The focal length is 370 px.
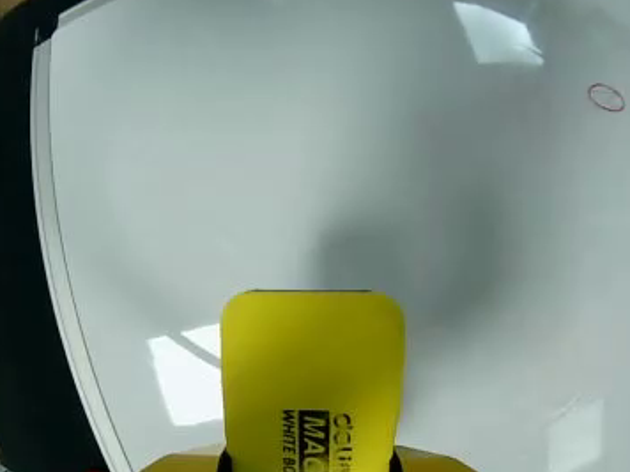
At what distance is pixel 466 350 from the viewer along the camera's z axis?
0.598 feet

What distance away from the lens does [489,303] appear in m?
0.184

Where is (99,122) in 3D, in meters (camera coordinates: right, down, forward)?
(-0.126, -0.072, 0.189)

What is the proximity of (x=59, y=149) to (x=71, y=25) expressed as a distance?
0.101 m

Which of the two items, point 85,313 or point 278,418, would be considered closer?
point 278,418

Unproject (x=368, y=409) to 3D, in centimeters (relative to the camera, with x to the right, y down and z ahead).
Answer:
(1.4, 4.3, 8.5)

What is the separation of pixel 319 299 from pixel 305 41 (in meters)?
0.164

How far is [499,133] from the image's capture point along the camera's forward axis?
191 millimetres

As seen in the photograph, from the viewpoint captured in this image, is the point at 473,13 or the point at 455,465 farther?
the point at 473,13

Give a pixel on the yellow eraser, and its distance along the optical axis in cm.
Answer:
(310, 423), 8.3 cm

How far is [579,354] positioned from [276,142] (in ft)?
0.722

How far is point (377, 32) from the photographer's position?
7.63 inches

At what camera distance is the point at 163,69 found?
19.1 cm

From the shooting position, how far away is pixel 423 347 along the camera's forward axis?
182mm

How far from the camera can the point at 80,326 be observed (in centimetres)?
18.1

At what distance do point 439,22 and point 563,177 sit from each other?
4.73 inches

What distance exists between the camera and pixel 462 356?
0.182 metres

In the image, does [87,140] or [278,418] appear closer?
[278,418]
